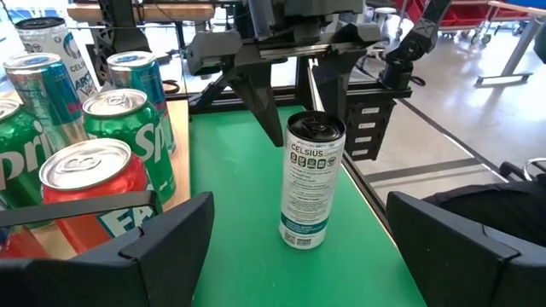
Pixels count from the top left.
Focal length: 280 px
In camera coordinates, the tall white-and-black can has a depth of 27.0 centimetres.
The true width of the tall white-and-black can is 5.5 centimetres.
